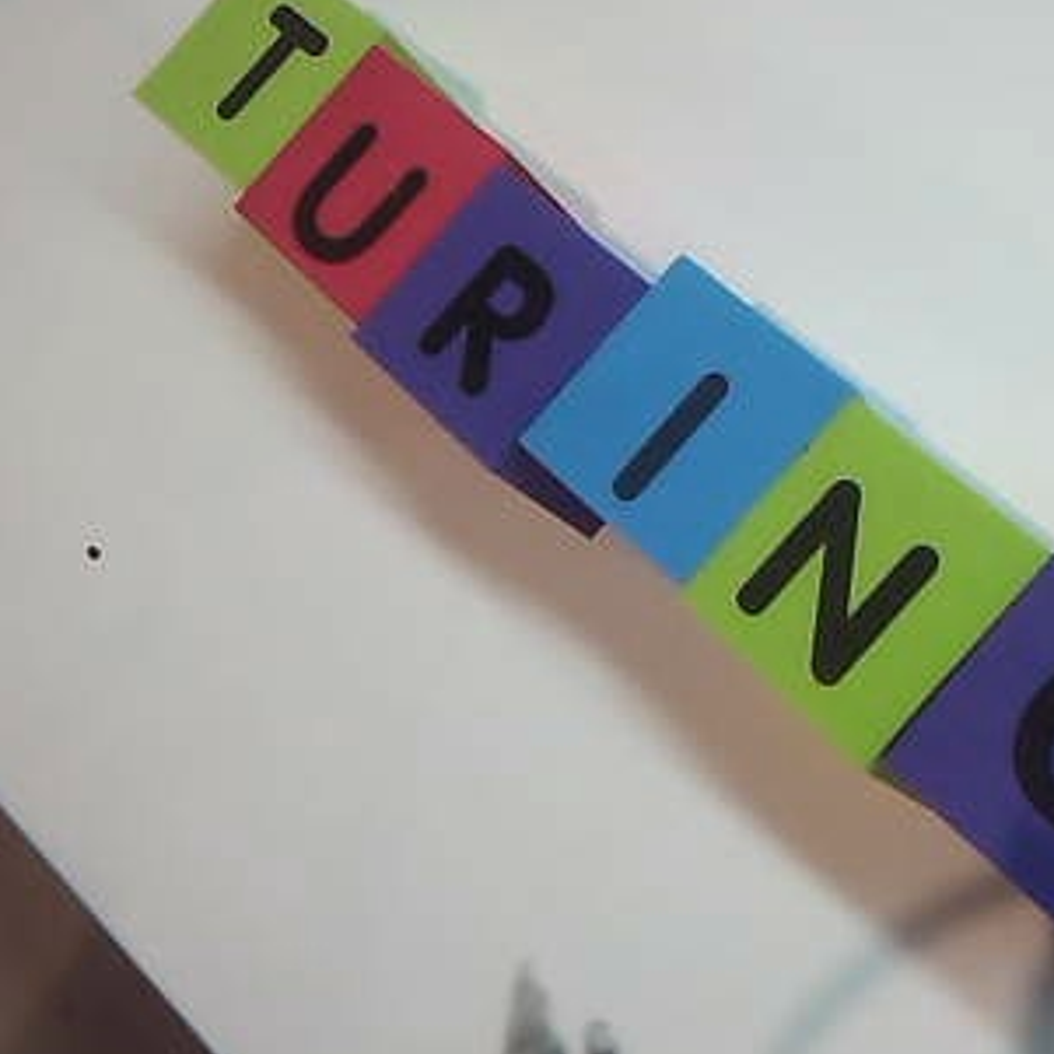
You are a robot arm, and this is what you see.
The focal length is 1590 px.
[request] Can the hand, opened 0.022 m, get around the blue block located at (702, 397)? Write 1 for yes and 0 for no.
[reply] 0
